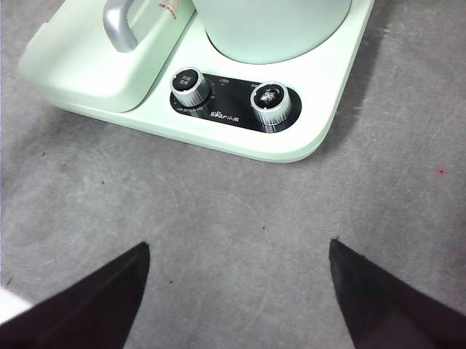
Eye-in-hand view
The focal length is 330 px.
In the gripper's frame, the lid at (71, 62) sits relative to its pointing line, up or down, at 2.2 inches up.
The fingertips would come level with the lid at (71, 62) after a forward move of 10.4 inches.
The side of the gripper that the lid at (71, 62) is on is the left.
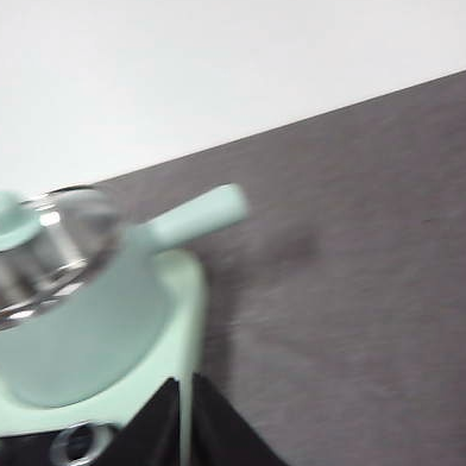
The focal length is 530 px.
The fingertips would come level with the green knob at (11, 222) after a forward move of 10.0 inches.
The side of the gripper that the lid at (43, 246) is on is the left.
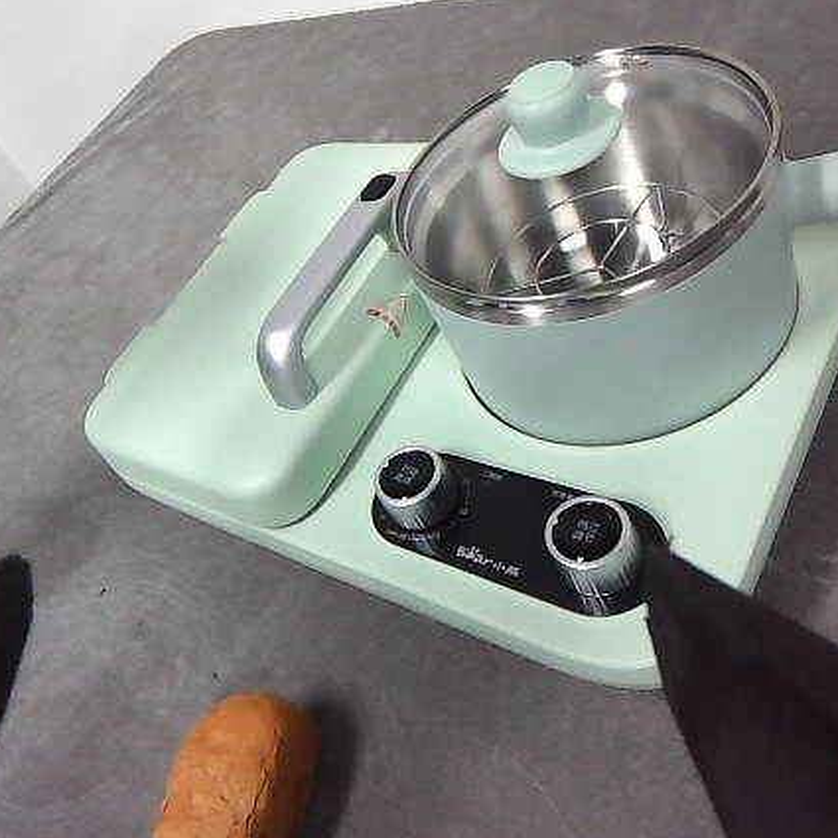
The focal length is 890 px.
The fingertips would come level with the lid at (594, 182) after a forward move of 10.4 inches.
The side of the gripper that the lid at (594, 182) is on is the right.
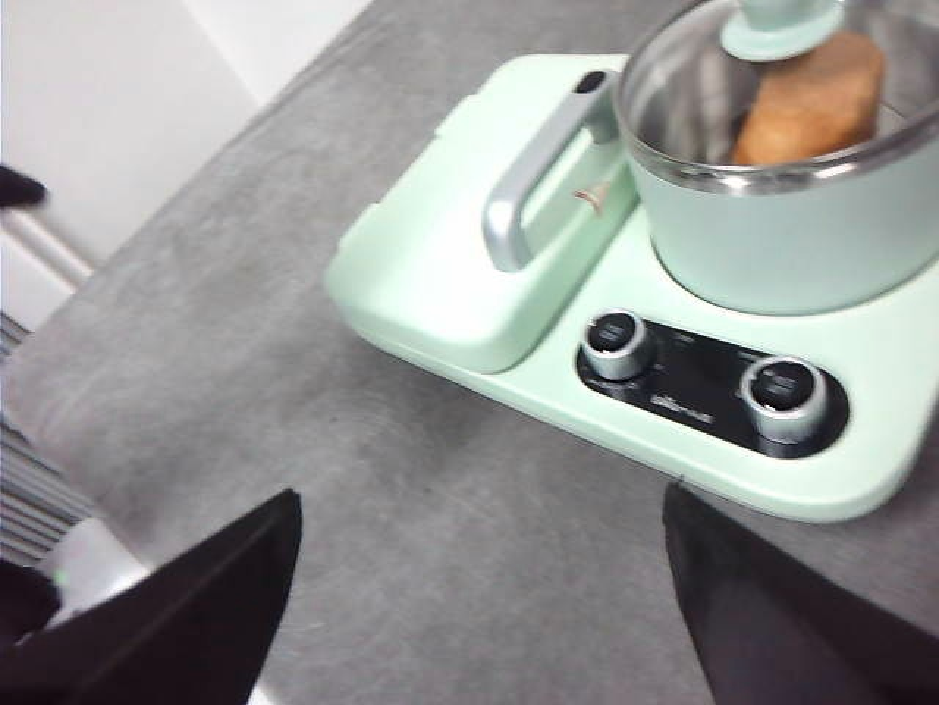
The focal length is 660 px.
The fingertips would come level with the lid at (685, 96) after a forward move of 10.4 inches.
The side of the gripper that the pot at (813, 235) is on is the right.
